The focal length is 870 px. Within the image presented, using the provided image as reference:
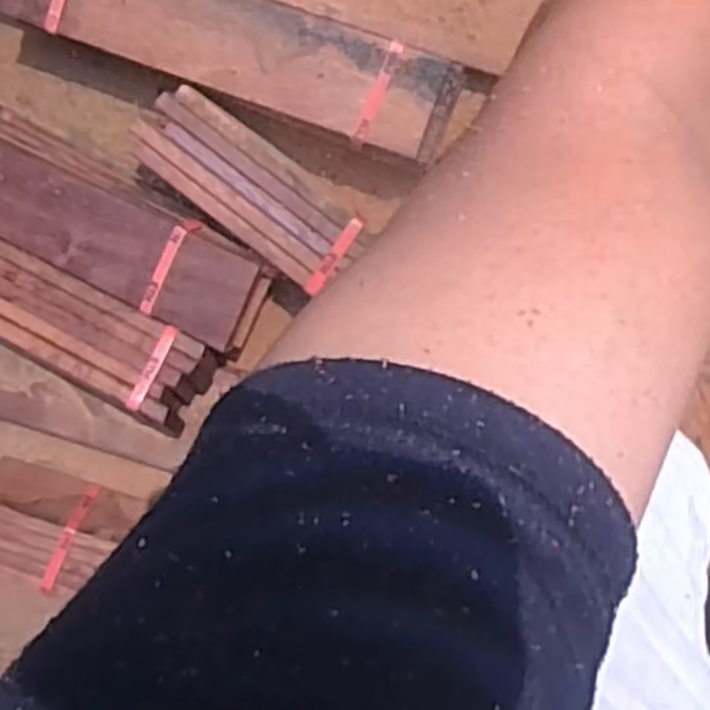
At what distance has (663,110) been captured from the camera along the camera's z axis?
0.780ft

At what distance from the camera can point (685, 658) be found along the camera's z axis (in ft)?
1.250

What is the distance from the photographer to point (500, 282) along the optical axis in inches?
7.97

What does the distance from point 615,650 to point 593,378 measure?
20.2 cm

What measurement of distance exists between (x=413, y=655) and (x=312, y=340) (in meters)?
0.075

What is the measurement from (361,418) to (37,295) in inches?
18.49

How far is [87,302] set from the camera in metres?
0.585

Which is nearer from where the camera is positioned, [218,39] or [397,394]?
[397,394]

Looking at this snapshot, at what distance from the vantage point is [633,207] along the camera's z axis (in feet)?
0.707

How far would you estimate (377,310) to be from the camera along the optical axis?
0.668 feet

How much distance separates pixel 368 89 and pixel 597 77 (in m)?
0.323

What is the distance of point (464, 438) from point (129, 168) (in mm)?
518

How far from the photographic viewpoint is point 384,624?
0.151 metres

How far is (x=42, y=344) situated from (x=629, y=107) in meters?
0.453

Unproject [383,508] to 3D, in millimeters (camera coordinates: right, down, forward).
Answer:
(4, 27, 165)

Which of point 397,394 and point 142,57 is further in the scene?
point 142,57

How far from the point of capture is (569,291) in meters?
0.202

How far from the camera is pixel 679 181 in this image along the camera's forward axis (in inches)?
9.04

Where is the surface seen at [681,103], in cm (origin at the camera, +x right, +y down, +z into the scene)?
(9.0, -7.1, 24.2)

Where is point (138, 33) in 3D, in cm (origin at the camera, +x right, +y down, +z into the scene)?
(-14.6, -21.7, 54.7)

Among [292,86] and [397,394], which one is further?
[292,86]
